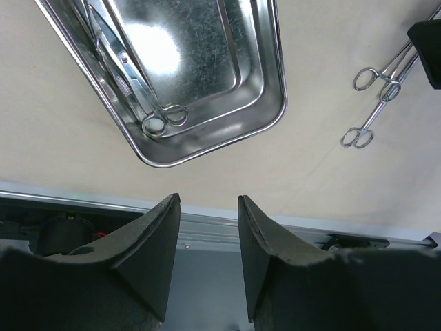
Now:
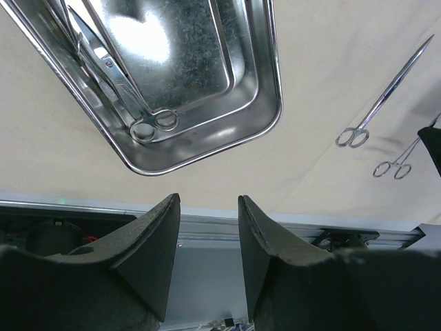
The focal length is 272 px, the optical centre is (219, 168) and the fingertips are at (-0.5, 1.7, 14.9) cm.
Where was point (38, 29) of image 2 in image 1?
[66, 26]
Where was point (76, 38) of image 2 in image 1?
[96, 35]
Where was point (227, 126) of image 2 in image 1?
[233, 122]
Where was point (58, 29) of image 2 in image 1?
[79, 26]
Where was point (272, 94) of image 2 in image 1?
[277, 90]
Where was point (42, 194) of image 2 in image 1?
[56, 187]
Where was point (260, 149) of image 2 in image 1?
[266, 147]
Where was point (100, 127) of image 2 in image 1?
[115, 118]
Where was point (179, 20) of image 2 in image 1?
[190, 19]
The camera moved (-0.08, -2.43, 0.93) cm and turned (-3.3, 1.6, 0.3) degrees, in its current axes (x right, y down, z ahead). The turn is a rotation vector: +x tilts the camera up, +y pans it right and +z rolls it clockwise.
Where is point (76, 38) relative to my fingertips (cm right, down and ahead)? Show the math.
In image 1: (96, 35)
Lens distortion: small
Corrected for the turn = (96, 35) rotated by (3.3, -1.6, -0.3) degrees = (82, 14)
Disparity in y = 14 - 38 = -24 px
Pixels from centre = 14 - 168 = -154 px
Depth = (focal length * move down - pixels from centre * move ahead) / disparity = (272 * (-2.43) - (-154) * 0.93) / (-24) = (-660.96 - (-143.22)) / (-24) = -517.74 / (-24) = 21.6 cm
Right of the camera: about -11.5 cm
Down from the camera: about -10.5 cm
Offset = (right, down, depth) - fingertips = (-11.5, -10.5, 21.6) - (-0.5, 1.7, 14.9) = (-11.0, -12.2, 6.7) cm
Would the fingertips close on that exact spot? no
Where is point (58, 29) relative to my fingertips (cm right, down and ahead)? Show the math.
In image 1: (79, 26)
Lens distortion: small
Corrected for the turn = (79, 26) rotated by (3.3, -1.6, -0.3) degrees = (64, 4)
Disparity in y = 4 - 29 = -25 px
Pixels from centre = 4 - 168 = -164 px
Depth = (focal length * move down - pixels from centre * move ahead) / disparity = (272 * (-2.43) - (-164) * 0.93) / (-25) = (-660.96 - (-152.52)) / (-25) = -508.44 / (-25) = 20.3 cm
Right of the camera: about -12.2 cm
Down from the camera: about -10.5 cm
Offset = (right, down, depth) - fingertips = (-12.2, -10.5, 20.3) - (-0.5, 1.7, 14.9) = (-11.7, -12.2, 5.4) cm
Would the fingertips close on that exact spot? no
